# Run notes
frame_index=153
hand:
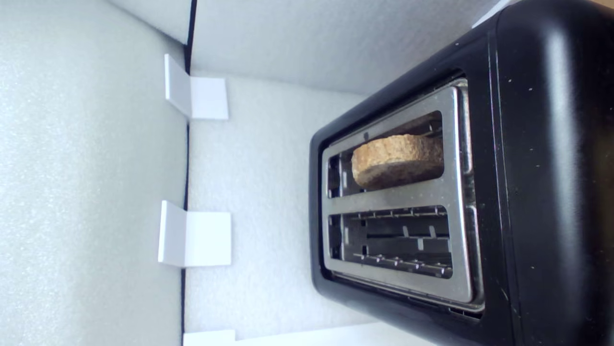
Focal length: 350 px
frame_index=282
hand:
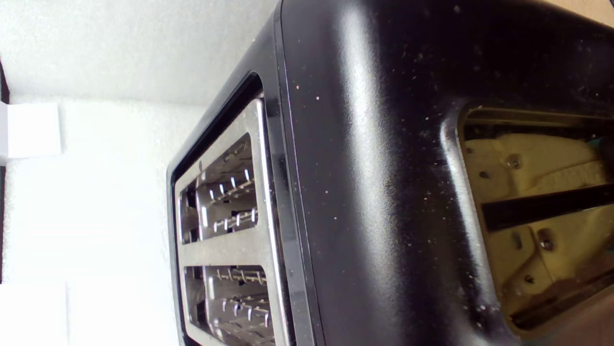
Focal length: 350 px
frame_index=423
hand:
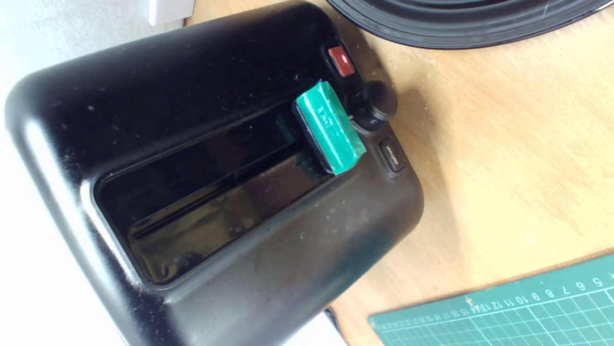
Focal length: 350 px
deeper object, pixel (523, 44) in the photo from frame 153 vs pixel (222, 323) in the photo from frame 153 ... pixel (222, 323) in the photo from frame 153
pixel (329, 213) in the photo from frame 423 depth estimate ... 24.2 centimeters
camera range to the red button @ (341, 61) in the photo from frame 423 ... 28.5 centimeters
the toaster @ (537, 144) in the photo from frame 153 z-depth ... 17.8 centimeters
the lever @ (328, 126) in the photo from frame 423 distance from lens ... 23.6 centimeters
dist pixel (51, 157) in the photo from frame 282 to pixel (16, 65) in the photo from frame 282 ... 11.2 centimeters
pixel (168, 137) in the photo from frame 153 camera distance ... 41.6 centimeters
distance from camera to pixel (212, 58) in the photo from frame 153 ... 48.4 centimeters
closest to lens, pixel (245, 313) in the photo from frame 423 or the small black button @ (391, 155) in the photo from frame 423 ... pixel (245, 313) in the photo from frame 423
